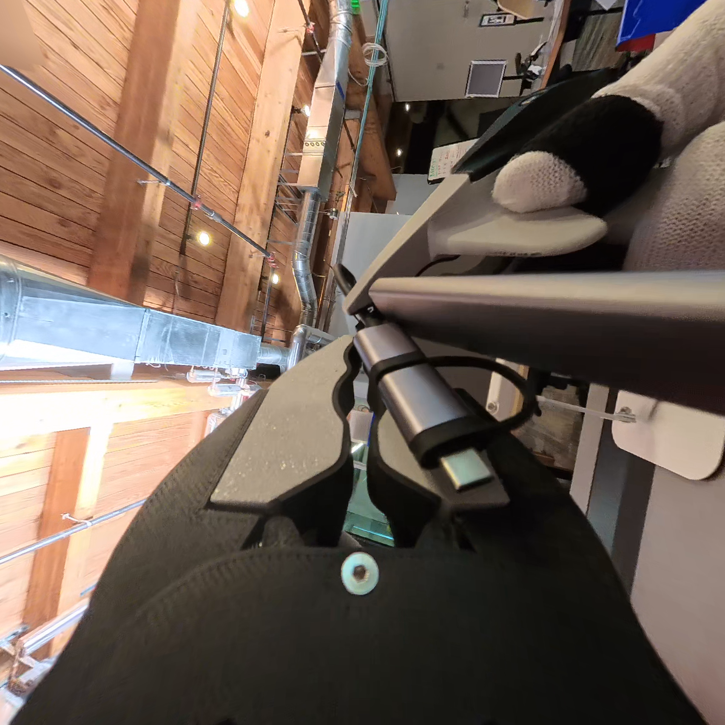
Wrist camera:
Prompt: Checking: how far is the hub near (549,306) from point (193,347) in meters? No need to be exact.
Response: 2.3 m

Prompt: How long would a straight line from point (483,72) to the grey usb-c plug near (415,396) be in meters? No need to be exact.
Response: 3.9 m

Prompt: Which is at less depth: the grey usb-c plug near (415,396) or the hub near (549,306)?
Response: The hub

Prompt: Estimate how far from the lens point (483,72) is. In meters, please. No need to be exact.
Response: 2.8 m

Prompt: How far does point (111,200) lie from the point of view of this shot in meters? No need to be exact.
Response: 2.1 m

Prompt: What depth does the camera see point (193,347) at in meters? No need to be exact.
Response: 2.1 m

